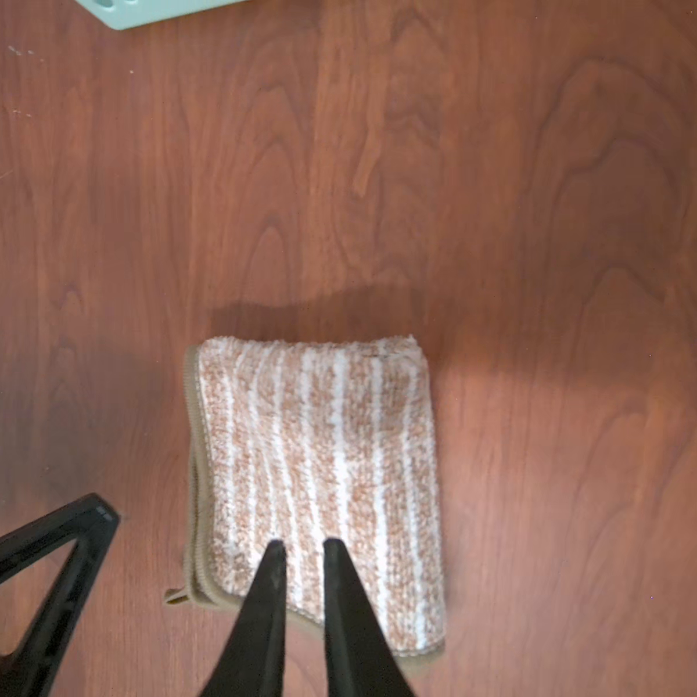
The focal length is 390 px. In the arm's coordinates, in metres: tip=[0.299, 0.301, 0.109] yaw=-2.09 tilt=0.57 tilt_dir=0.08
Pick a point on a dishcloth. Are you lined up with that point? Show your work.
Dishcloth: at (314, 456)
Spot straight below the gripper: (374, 477)
Gap right in the picture ≈ -0.025 m
Gap up in the picture ≈ 0.007 m
Picture right, in the arm's axes = (cos(yaw), sin(yaw)) = (cos(-2.09), sin(-2.09)) = (-0.496, -0.868)
Picture up, in the arm's axes = (-sin(yaw), cos(yaw)) = (0.868, -0.496)
Move = gap right × picture right + gap up × picture up = -0.025 × (-0.496, -0.868) + 0.007 × (0.868, -0.496) = (0.018, 0.018) m
New position = tip + move = (0.299, 0.301) + (0.018, 0.018) = (0.317, 0.319) m
Distance to move = √(0.018² + 0.018²) = 0.025 m
Lined up (within 0.02 m)? 0.025 ≥ 0.02, so no
